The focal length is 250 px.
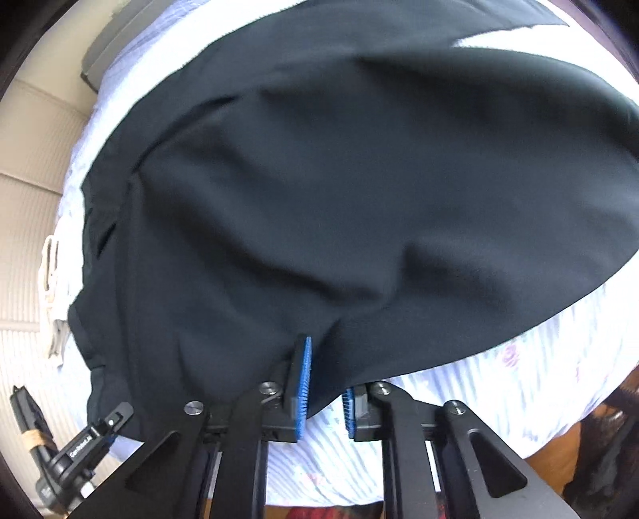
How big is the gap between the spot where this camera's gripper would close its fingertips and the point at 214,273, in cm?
7.6

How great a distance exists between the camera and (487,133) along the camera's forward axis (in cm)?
9.7

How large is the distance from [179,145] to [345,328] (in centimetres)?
16.7

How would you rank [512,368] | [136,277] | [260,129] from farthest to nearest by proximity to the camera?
[136,277]
[260,129]
[512,368]

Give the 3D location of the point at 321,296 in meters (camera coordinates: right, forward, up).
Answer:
(-0.001, 0.122, -0.012)

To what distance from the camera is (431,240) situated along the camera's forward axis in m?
0.11

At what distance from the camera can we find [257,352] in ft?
0.42

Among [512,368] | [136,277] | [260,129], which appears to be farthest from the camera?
[136,277]

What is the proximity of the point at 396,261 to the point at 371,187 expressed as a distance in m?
0.04

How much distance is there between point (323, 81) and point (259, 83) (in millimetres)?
44

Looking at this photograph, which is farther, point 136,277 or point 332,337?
point 136,277

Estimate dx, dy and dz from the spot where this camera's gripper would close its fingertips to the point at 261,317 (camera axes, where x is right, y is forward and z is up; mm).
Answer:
(-35, 1, 11)

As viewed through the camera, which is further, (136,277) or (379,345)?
(136,277)

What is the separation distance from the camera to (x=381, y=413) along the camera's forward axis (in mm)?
69

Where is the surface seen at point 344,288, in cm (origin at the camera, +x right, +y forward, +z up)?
(1.0, 11.7, -0.8)

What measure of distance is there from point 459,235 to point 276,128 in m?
0.12

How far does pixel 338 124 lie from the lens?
11.8 centimetres

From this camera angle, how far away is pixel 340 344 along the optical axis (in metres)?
0.11

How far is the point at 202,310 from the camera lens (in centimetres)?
14.0

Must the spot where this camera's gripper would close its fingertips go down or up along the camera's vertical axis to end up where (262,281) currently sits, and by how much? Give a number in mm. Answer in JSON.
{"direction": "up", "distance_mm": 31}

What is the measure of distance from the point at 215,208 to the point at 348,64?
0.12m

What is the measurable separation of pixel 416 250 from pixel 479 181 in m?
0.05

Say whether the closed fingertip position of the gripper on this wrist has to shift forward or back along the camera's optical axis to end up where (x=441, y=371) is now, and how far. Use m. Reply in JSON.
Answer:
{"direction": "back", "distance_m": 0.023}

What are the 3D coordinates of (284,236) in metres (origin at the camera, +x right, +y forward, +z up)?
(-0.020, 0.125, 0.018)

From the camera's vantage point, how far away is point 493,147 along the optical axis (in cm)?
9.7

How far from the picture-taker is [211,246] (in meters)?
0.14

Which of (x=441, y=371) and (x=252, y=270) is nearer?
(x=441, y=371)
